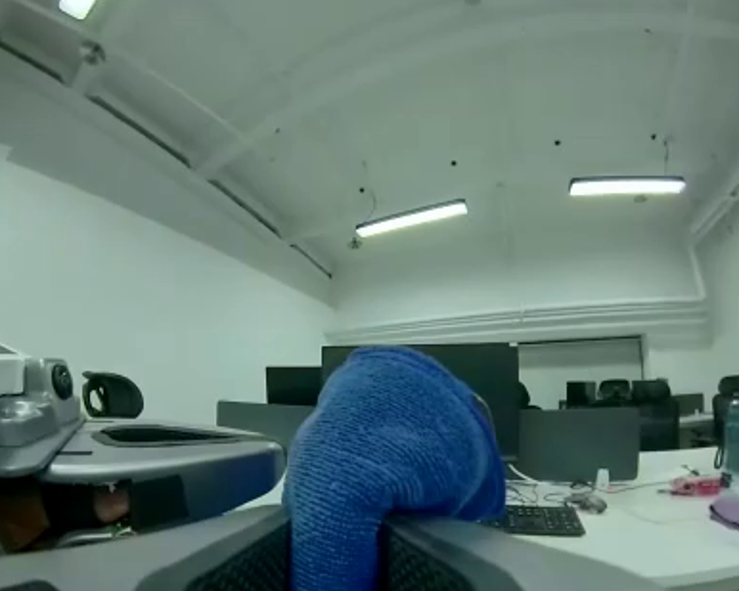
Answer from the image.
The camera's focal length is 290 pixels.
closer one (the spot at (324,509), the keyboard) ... spot at (324,509)
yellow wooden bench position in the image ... not in the image
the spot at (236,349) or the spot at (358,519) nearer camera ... spot at (358,519)
